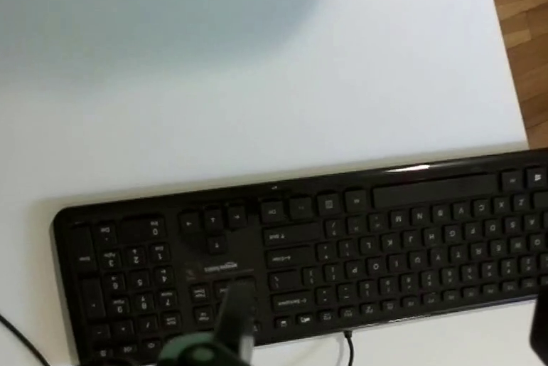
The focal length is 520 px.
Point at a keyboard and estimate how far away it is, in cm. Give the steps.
Position in the image: (374, 246)
Opposite edges: (313, 176), (333, 332)
Apparent size = sqrt((333 - 313)^2 + (332 - 176)^2) = 157 px
True size ≈ 13.6 cm
Distance from the camera = focal length * true size / apparent size = 520 * 13.6 / 157 = 45.0 cm
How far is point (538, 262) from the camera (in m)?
0.478
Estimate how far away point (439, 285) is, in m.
0.466
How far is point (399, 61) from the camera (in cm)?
43.2
